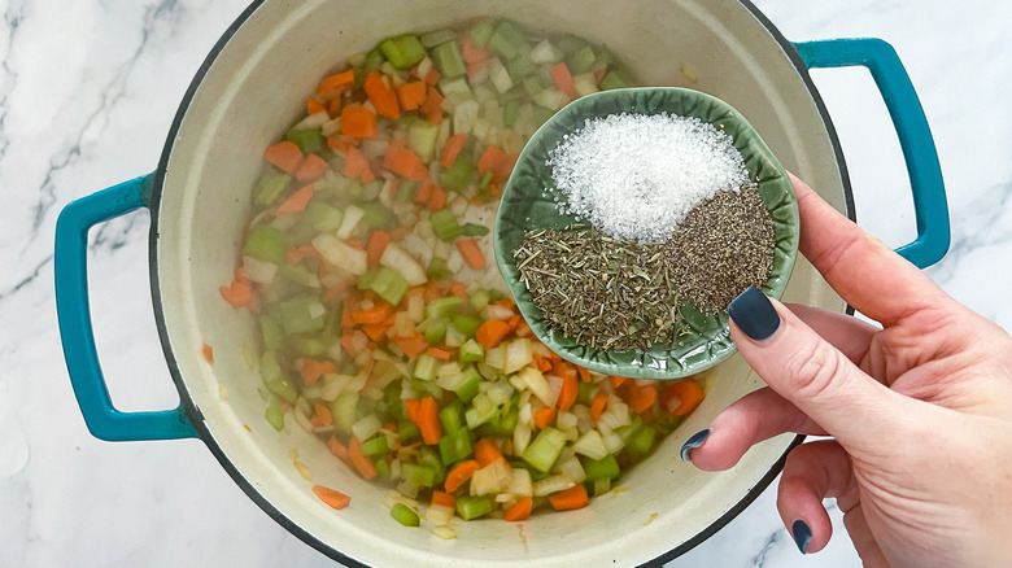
1. Along its longest axis, how long is the dried herb at (x=600, y=287)?
A: 10.6cm
B: 6.0cm
B
2. Estimate the green ceramic dish's real width, not how big it looks in the image.
A: 9.5cm
B: 15.9cm
A
3. What distance is the dried herb at (x=600, y=287) from the camera at?
A: 31.0cm
B: 56.2cm
C: 17.1cm
D: 9.4cm
A
4. Which of these is bigger in the real scene: the white salt pile or the teal pot handle at (x=82, y=319)?
A: the white salt pile
B: the teal pot handle
B
